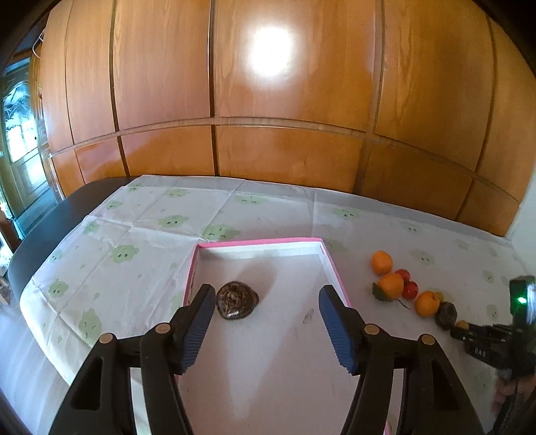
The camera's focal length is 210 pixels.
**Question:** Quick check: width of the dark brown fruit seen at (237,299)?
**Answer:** 1.8 in.

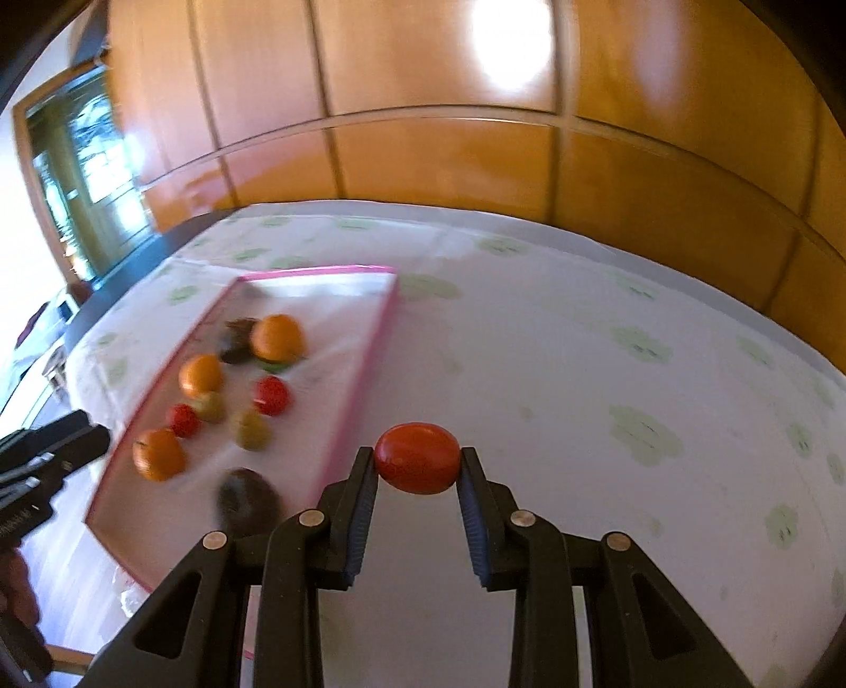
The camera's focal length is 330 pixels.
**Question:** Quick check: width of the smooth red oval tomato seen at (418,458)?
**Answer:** 1.2 in.

